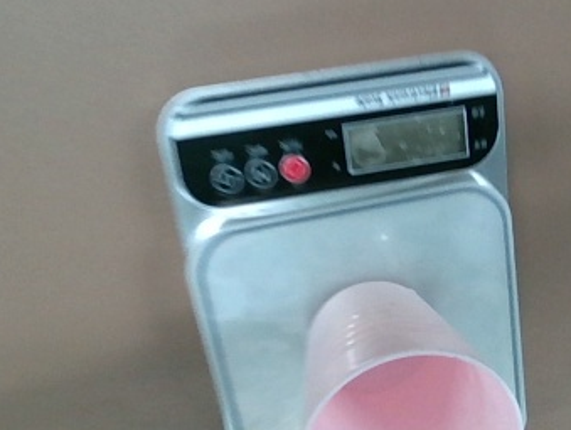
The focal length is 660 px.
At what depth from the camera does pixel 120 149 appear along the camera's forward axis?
0.963 ft

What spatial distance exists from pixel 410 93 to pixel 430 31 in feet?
0.12

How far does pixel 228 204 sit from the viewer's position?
0.922 feet

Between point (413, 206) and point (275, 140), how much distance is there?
0.07 metres

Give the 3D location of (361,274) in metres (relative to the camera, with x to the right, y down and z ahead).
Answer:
(0.034, 0.026, 0.287)

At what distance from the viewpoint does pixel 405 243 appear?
0.28m

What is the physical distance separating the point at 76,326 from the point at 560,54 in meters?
0.26

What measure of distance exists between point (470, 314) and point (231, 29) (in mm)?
166

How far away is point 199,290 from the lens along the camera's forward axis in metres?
0.29

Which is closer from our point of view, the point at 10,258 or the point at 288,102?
the point at 288,102

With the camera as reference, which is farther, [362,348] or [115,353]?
[115,353]

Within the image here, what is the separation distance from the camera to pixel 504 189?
0.961 ft

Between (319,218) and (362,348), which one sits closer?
(362,348)

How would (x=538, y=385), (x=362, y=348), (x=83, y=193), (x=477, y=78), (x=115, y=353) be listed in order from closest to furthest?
(x=362, y=348), (x=477, y=78), (x=83, y=193), (x=115, y=353), (x=538, y=385)

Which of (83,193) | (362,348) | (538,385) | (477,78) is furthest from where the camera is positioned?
(538,385)

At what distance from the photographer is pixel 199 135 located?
0.893 feet

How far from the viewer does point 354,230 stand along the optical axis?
28.1cm

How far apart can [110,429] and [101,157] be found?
140 mm

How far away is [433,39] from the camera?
28.6 cm

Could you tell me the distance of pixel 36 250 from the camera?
0.31m

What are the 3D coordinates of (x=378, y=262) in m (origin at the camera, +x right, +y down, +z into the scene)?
(0.041, 0.021, 0.286)

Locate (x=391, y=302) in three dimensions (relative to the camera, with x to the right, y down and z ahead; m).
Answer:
(0.043, 0.036, 0.262)

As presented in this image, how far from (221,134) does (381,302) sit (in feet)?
0.31
